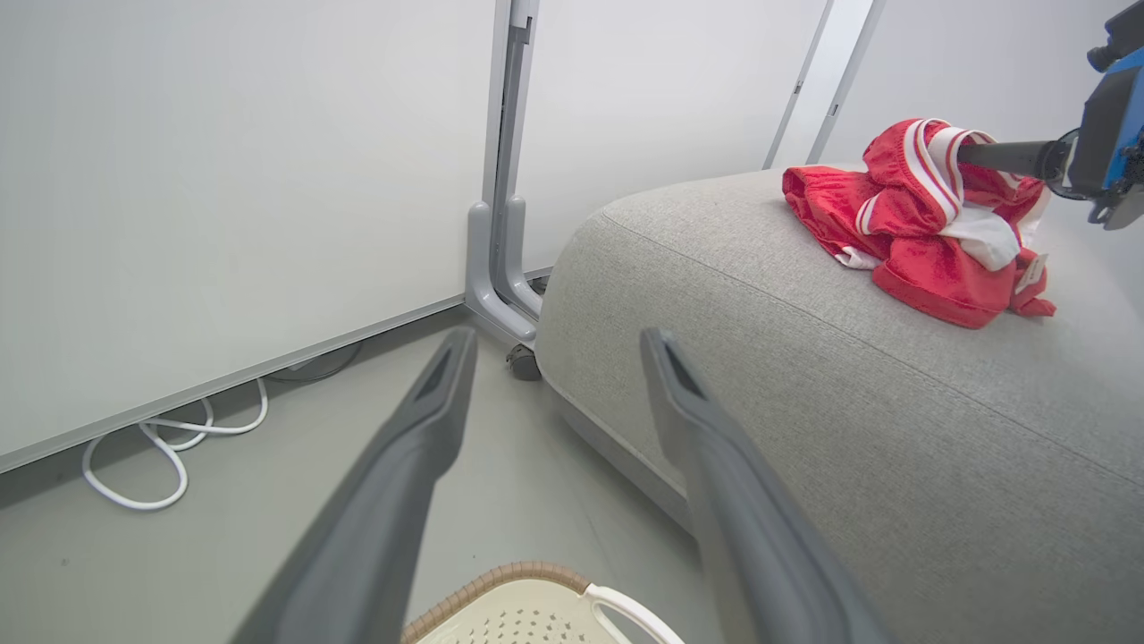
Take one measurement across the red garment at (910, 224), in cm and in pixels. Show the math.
Real size ≈ 20.0 cm
Edges: (810, 229), (1038, 219)
Size in the image = √((1038 - 810)² + (229 - 219)²) = 228 px
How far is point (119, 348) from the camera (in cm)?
42.6
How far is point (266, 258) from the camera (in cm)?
49.8
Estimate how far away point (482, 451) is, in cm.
59.0
